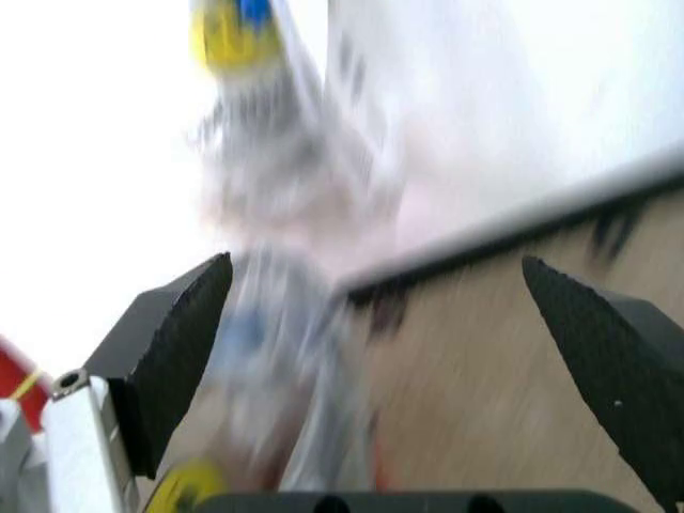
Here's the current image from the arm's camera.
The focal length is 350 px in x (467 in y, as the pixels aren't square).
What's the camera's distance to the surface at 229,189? 41.8 centimeters
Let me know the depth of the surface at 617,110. 42.5 centimeters
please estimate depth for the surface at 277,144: 41.4 centimeters
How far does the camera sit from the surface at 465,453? 39.5 centimeters
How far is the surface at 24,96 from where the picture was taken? 46.9 centimeters
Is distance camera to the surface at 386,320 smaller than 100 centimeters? yes
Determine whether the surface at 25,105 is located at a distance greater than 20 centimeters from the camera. yes
